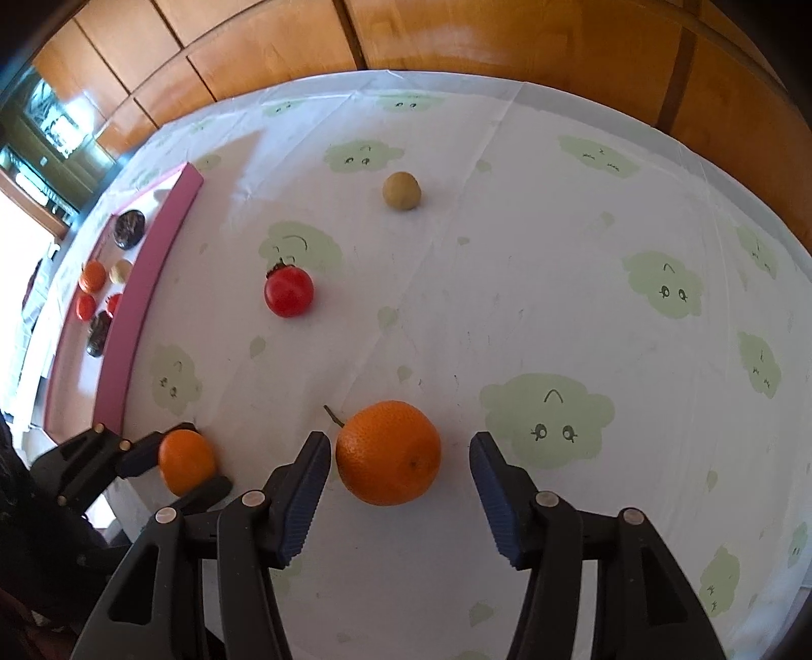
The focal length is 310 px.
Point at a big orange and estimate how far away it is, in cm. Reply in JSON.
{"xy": [387, 448], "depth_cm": 10.6}
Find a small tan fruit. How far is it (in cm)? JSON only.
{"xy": [401, 189], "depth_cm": 16.8}
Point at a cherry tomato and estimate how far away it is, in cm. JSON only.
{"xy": [289, 287], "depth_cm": 15.5}
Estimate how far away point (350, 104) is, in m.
0.244
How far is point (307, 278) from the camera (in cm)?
16.1
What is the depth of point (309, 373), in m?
0.159
